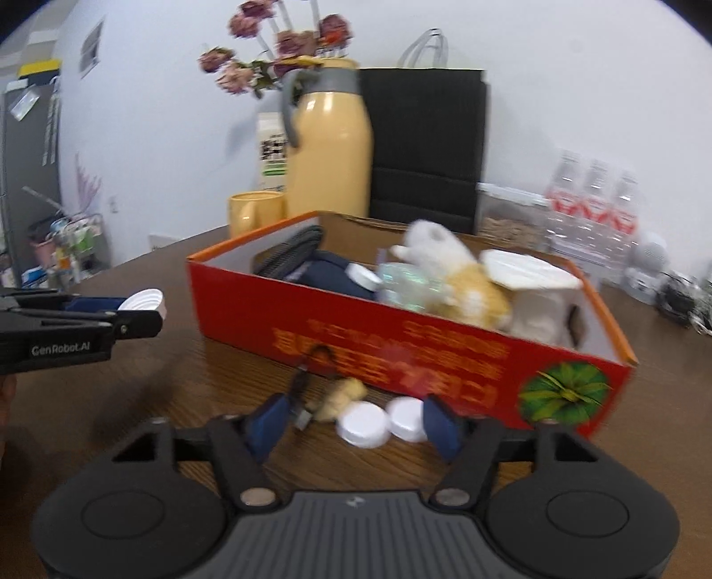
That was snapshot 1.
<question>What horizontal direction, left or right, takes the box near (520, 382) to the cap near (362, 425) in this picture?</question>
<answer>Left</answer>
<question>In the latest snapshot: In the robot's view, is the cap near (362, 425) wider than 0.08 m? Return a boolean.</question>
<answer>False</answer>
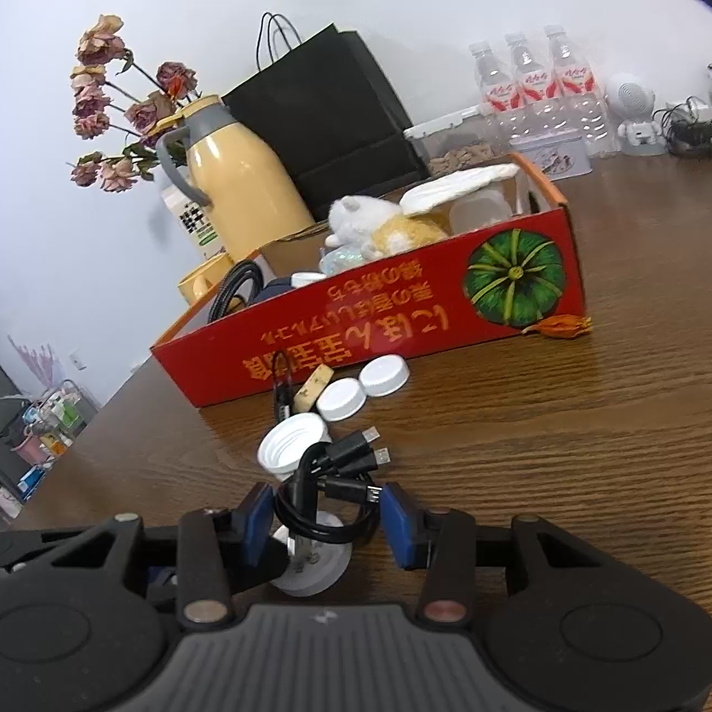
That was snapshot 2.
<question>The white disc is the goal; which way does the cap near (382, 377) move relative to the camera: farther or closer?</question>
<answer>Closer</answer>
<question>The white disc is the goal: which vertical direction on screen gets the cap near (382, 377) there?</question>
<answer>Down</answer>
